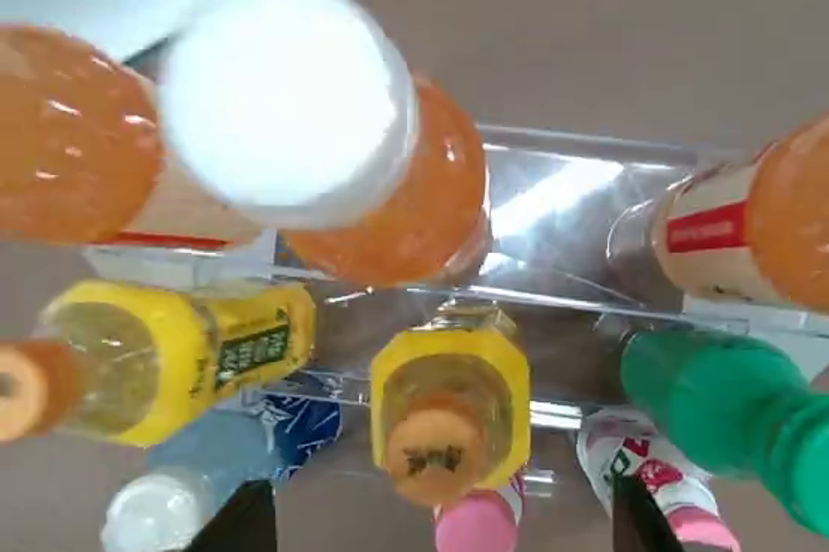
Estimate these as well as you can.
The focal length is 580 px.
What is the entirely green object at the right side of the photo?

A green bottle

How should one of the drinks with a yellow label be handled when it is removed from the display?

Grip its body gently and keep it upright

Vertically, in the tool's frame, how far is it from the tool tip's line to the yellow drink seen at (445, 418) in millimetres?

up 14 mm

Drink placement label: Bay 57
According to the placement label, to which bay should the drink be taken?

Bay 57

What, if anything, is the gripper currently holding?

The gripper is not holding anything.

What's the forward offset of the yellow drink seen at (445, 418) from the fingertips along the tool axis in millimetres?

approximately 12 mm

